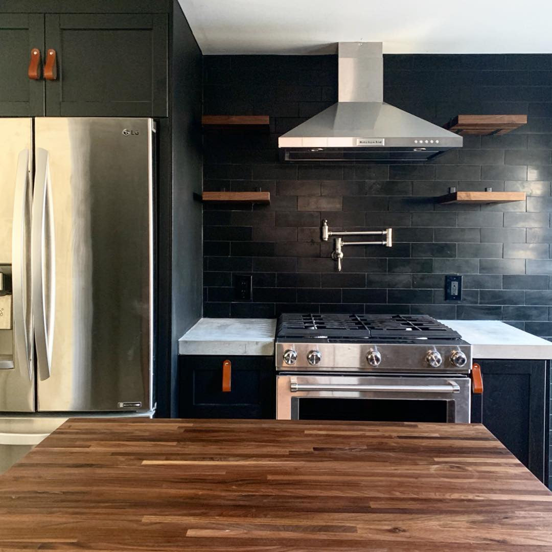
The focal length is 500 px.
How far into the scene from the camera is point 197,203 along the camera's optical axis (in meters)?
3.04

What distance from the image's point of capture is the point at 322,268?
10.6 feet

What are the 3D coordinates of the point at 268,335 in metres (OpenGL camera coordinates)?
(-0.04, -0.32, -2.66)

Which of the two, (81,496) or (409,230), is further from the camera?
(409,230)

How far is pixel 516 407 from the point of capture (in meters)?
2.48

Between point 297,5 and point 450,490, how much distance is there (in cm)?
237

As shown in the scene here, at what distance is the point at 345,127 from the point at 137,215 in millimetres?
1241

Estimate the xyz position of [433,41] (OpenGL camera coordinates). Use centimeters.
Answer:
(93, 139, -295)

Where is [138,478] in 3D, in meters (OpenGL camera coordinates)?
(-0.27, -0.40, -0.98)

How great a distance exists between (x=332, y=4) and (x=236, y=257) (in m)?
1.55

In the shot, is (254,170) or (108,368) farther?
(254,170)

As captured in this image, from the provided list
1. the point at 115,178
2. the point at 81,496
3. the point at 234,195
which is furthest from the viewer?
the point at 234,195

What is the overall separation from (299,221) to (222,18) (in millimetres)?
1248

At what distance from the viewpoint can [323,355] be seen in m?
2.44

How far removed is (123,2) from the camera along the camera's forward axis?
2.27 meters

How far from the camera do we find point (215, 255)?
3238 millimetres

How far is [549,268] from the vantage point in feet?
10.4

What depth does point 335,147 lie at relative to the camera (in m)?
2.70

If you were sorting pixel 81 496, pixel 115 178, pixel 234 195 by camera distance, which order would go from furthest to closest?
pixel 234 195, pixel 115 178, pixel 81 496

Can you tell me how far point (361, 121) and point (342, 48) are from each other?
56 centimetres

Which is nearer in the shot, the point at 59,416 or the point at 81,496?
the point at 81,496

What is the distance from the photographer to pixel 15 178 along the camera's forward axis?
7.22ft

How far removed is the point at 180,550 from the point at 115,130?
1.90 metres
